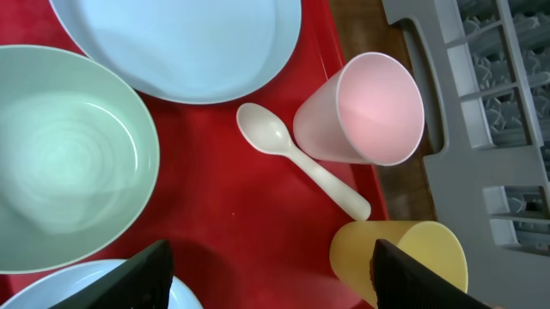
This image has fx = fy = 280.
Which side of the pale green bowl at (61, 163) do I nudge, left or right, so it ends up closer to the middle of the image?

left

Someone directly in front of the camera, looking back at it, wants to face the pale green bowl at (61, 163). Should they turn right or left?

right

